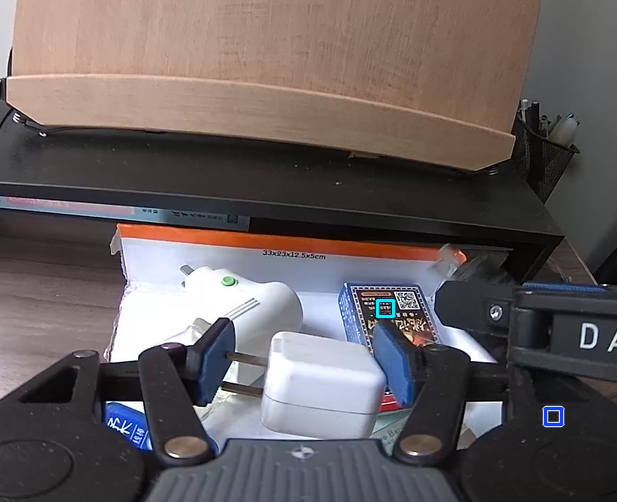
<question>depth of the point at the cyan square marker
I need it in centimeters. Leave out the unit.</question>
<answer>25.1</answer>
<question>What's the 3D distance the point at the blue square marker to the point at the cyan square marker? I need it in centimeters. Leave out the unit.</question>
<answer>18.9</answer>
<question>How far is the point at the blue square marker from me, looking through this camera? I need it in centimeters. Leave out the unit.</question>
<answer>6.2</answer>
